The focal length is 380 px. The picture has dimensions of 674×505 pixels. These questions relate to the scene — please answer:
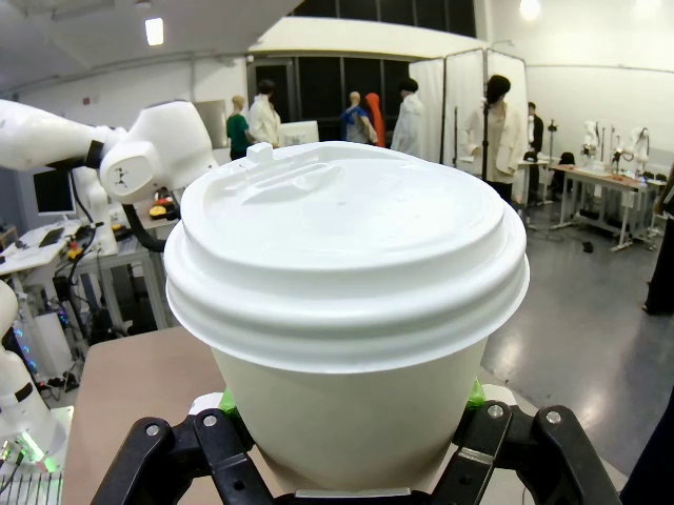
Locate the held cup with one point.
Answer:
[347, 317]

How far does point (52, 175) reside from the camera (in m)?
2.381

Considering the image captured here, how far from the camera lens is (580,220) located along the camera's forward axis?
4630 mm

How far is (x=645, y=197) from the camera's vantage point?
3.872m

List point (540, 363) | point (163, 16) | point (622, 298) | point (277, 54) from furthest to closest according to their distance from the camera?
point (277, 54), point (163, 16), point (622, 298), point (540, 363)

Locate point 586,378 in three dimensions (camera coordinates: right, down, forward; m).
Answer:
(1.496, 0.701, 1.895)

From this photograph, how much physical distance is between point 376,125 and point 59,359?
498.9cm

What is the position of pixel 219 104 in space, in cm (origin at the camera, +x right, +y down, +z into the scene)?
(-194.2, -259.8, 580.0)

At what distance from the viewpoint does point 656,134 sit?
3.596 m

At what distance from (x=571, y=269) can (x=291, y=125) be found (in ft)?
12.545

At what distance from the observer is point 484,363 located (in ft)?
7.093

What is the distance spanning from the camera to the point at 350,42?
19.827 feet

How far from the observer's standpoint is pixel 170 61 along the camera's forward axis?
5249 millimetres

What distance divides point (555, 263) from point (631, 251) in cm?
132.4

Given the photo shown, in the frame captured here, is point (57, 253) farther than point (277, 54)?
No

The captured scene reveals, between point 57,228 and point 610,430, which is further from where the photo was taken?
point 57,228

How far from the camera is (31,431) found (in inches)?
23.54

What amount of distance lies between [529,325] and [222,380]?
2398 mm
